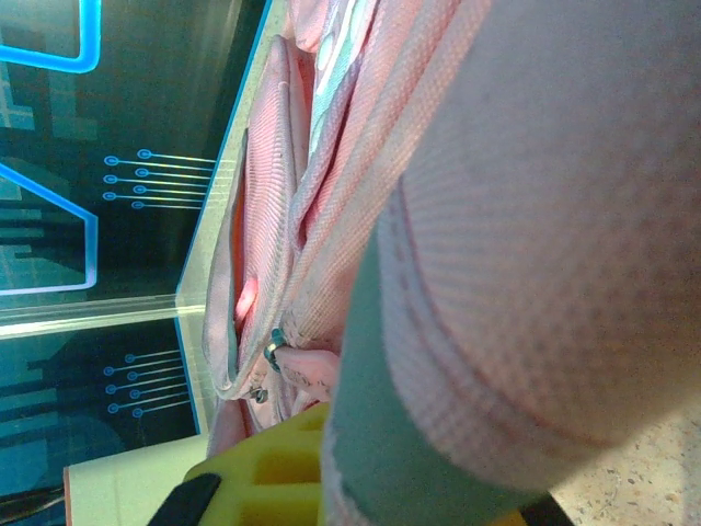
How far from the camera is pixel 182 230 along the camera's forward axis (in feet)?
2.51

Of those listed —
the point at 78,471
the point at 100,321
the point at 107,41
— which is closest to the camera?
the point at 107,41

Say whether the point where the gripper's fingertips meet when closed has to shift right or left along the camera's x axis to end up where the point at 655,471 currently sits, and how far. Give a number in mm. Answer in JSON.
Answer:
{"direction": "right", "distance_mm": 115}

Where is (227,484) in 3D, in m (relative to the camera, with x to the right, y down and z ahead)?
(-0.018, 0.031, 0.060)

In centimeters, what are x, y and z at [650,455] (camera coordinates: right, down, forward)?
(11.5, 7.3, 16.4)

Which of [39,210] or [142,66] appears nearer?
[142,66]

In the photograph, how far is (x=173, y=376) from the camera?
871 millimetres

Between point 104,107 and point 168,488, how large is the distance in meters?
0.49

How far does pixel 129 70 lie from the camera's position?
1.594 feet

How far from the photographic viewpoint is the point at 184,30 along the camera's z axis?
0.47m

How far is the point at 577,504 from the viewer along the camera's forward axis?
0.622 feet

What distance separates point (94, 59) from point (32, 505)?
1.720ft

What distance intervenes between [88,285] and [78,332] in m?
0.11

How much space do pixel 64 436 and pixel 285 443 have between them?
0.87m

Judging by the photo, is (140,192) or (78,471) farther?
(140,192)

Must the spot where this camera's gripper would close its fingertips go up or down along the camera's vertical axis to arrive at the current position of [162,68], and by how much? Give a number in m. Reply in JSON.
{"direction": "up", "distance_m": 0.267}

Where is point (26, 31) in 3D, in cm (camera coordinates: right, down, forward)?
(-31.9, -23.1, 41.7)

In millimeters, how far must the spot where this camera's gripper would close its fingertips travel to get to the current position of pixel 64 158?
620

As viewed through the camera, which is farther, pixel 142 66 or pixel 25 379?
pixel 25 379

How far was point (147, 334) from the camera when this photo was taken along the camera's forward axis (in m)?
0.89

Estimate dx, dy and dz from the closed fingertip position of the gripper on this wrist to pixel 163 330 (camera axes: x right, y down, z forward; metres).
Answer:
(-0.404, 0.100, 0.819)

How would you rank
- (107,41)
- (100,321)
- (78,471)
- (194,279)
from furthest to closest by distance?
(100,321), (194,279), (78,471), (107,41)

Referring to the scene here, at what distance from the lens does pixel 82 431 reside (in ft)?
2.48

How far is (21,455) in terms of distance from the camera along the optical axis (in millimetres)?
702

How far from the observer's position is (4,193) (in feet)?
1.86

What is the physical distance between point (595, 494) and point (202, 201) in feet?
2.20

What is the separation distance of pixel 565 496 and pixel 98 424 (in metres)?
0.82
